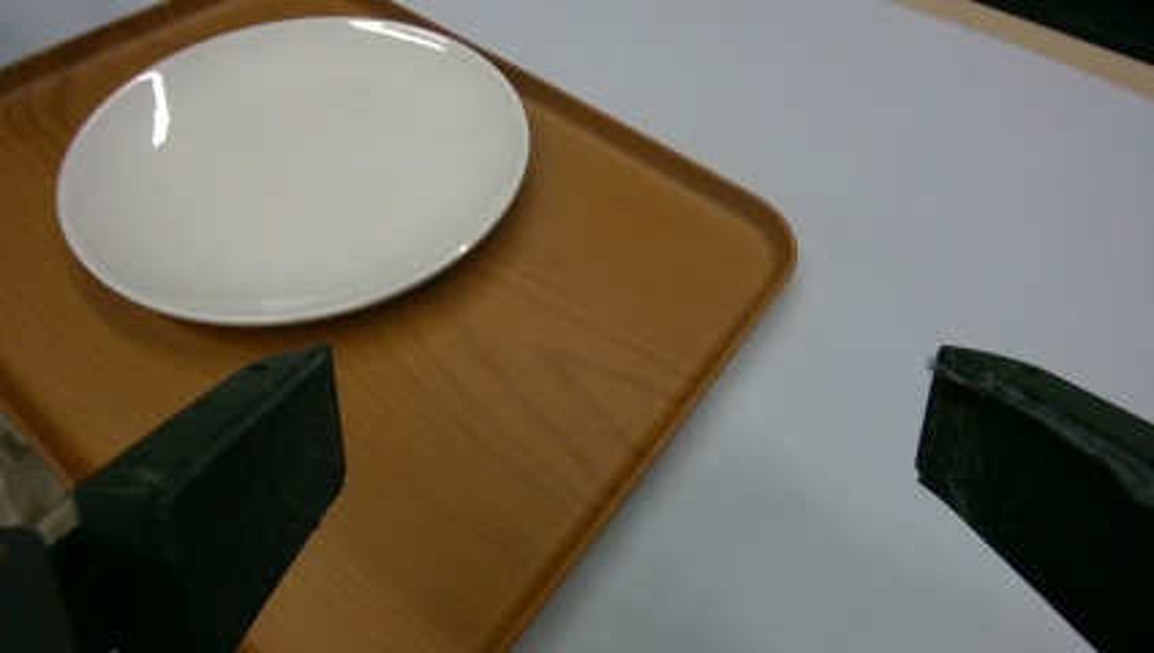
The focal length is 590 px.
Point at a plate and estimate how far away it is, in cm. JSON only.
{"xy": [295, 170], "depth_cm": 28.2}
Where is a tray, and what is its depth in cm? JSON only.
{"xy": [526, 374], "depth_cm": 23.1}
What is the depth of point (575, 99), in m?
0.310
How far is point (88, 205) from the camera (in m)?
0.249
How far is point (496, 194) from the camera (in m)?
0.264
